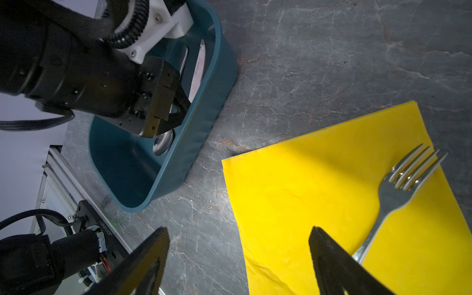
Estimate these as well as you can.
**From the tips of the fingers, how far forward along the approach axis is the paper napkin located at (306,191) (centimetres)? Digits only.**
7.4

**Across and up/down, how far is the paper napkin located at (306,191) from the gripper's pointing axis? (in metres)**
0.074 right, 0.037 down

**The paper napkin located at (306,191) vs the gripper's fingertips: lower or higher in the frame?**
higher

